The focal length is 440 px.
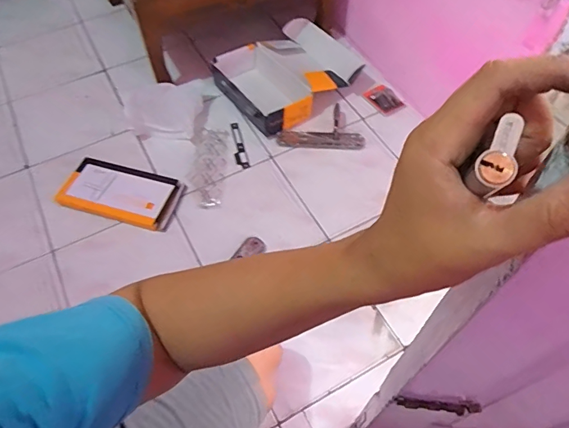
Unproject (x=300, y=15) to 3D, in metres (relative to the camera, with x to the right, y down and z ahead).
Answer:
(0.053, -0.654, 1.463)

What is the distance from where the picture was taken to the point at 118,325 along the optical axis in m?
0.342

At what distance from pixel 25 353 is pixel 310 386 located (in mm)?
693

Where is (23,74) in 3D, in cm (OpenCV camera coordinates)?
(-92.5, -49.5, 156.9)

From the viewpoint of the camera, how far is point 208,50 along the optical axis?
1.592 m

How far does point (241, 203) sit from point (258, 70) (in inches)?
18.94

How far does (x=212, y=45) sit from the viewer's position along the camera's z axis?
1.578 m

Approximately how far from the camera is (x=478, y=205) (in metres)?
0.202

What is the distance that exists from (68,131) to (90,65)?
12.10 inches

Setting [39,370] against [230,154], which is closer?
[39,370]

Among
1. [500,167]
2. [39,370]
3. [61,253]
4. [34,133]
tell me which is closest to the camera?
[500,167]

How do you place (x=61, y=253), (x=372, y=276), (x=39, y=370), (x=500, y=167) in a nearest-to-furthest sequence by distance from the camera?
1. (x=500, y=167)
2. (x=372, y=276)
3. (x=39, y=370)
4. (x=61, y=253)

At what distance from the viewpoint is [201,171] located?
120.4 cm

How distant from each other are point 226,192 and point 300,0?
0.694 m

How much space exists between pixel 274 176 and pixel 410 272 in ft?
3.237

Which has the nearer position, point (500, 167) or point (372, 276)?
point (500, 167)

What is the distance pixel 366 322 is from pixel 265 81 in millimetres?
847

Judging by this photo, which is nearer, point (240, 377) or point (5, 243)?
point (240, 377)

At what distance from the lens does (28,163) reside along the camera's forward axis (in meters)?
1.308

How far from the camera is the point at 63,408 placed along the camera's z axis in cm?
28.9

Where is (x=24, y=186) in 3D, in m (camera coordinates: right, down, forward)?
(-0.724, -0.076, 1.234)

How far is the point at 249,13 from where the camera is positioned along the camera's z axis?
1408 millimetres

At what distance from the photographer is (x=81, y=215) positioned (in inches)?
45.68
